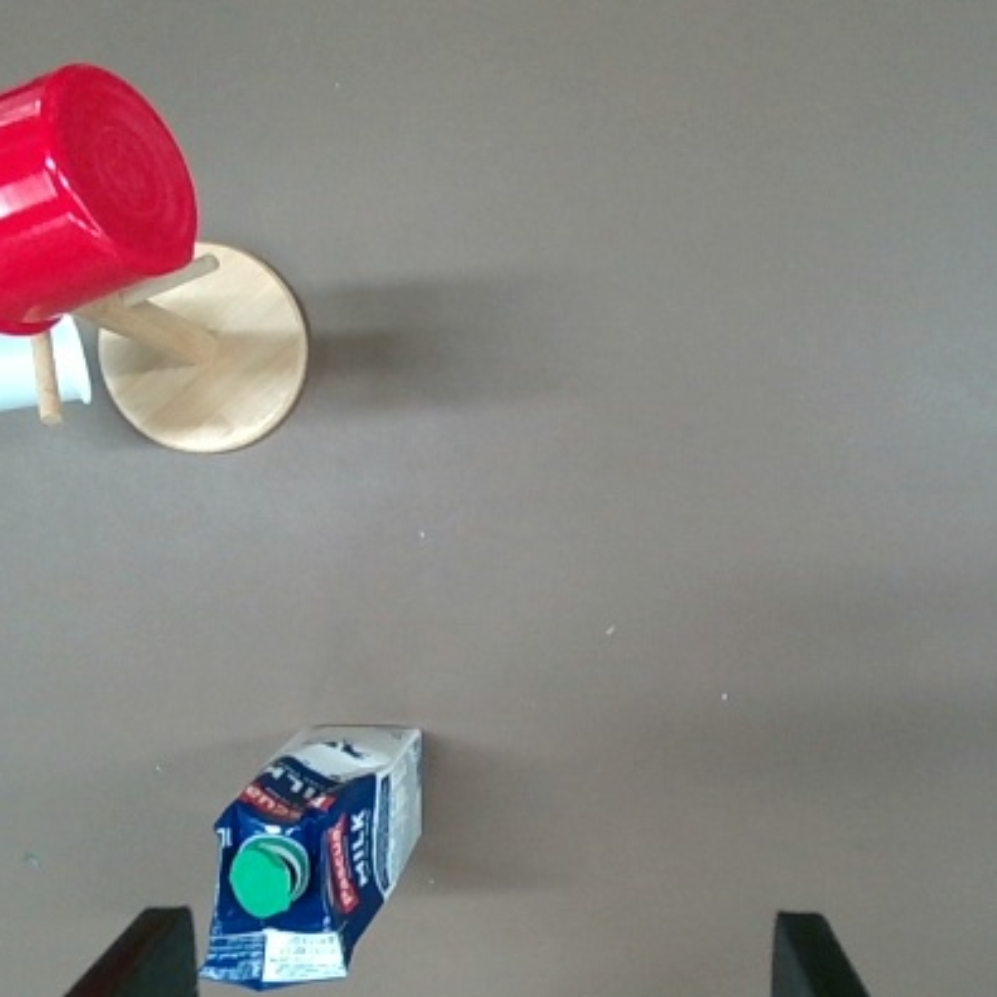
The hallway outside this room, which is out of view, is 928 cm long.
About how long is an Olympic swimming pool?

About 50 metres

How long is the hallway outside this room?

The hallway is 928 cm long.

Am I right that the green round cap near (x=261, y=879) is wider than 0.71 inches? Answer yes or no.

yes

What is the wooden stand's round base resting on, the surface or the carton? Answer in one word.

Surface

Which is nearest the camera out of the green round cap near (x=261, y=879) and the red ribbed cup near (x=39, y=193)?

the red ribbed cup

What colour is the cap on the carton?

The cap is green.

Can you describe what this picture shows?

A wooden stand holding a red mug and a white one is at the left of a plain grey-brown surface, with a milk carton below it and two dark gripper fingers at the bottom edge.

